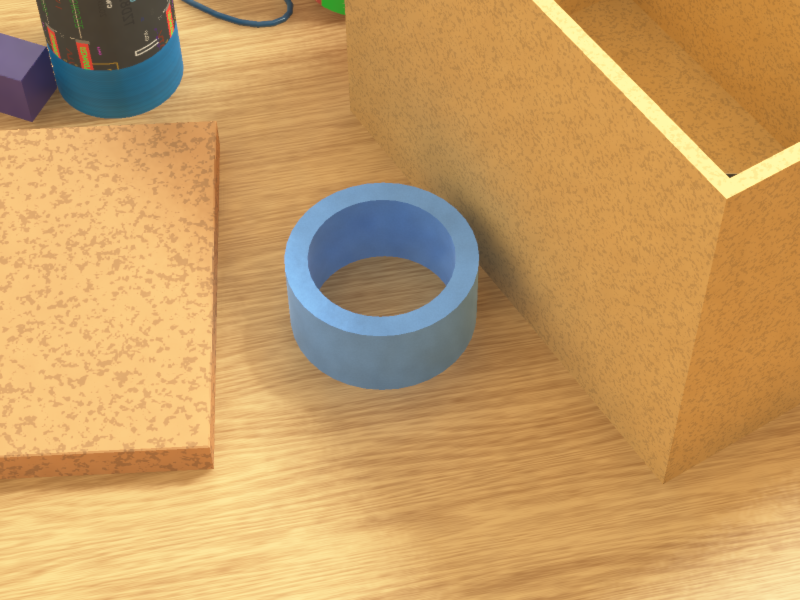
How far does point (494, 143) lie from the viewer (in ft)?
2.73

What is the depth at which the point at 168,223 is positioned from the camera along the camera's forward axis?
36.02 inches

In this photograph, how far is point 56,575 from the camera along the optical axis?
814 millimetres

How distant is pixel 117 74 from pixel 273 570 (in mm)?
314

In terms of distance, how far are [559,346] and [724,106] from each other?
20.6cm

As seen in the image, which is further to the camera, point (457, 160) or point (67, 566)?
point (457, 160)

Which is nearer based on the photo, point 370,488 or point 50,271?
point 370,488

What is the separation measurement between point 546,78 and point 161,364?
0.25m

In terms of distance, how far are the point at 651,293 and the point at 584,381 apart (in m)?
0.12

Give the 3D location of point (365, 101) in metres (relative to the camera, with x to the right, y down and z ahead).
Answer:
(-0.020, -0.113, 0.964)

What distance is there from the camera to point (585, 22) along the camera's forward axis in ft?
3.38

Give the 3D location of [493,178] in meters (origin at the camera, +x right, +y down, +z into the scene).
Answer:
(0.047, -0.061, 0.854)

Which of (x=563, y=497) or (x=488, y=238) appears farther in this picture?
(x=488, y=238)

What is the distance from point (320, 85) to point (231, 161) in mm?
77

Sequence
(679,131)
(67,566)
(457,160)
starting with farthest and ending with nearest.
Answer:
(457,160)
(67,566)
(679,131)

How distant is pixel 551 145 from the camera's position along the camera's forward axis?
2.555 feet

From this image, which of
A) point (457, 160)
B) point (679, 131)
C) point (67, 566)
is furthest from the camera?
point (457, 160)

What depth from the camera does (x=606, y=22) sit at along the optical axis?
3.378 feet

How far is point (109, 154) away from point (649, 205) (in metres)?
0.35

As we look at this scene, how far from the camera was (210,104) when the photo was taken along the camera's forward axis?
1.00m

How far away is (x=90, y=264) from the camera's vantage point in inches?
35.38

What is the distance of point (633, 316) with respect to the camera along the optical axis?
78.4cm

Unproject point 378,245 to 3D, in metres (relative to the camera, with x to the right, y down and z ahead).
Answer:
(-0.012, -0.030, 0.920)
